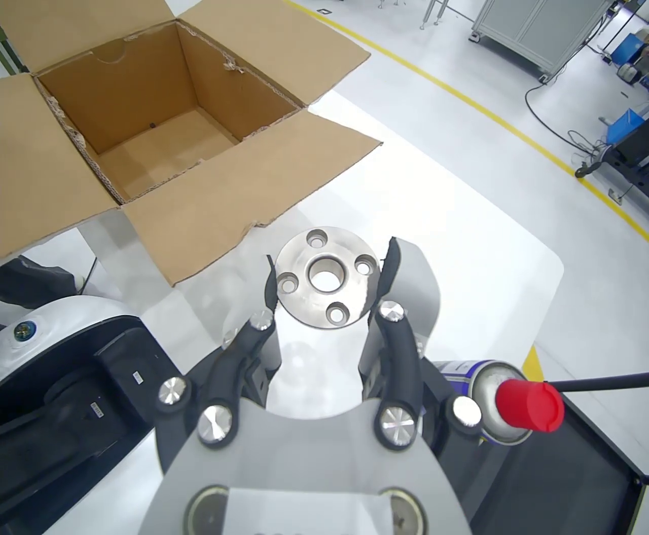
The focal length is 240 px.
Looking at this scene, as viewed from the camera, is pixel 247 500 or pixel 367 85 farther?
pixel 367 85

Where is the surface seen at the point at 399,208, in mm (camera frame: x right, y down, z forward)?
(162, -98, 442)

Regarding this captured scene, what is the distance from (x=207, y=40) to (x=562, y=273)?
726 mm

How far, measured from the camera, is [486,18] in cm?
214.9

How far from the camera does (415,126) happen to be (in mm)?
1582

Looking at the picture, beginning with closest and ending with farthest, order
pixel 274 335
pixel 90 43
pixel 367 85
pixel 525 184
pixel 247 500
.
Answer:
1. pixel 247 500
2. pixel 274 335
3. pixel 90 43
4. pixel 525 184
5. pixel 367 85

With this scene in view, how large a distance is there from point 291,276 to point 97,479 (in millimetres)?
662

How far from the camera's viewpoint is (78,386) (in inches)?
22.75

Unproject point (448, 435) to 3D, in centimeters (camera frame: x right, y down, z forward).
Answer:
(3.8, 4.7, 6.3)

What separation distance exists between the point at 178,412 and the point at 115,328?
0.734 m

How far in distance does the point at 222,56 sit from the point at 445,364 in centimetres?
49.0

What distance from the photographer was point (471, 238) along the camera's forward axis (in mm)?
432

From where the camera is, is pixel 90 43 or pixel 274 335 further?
pixel 90 43

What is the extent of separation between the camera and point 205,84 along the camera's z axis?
419 millimetres

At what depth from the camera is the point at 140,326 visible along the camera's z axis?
0.667m

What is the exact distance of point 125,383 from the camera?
605 millimetres

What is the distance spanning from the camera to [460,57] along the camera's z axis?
6.958 feet

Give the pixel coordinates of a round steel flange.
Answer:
(298,298)
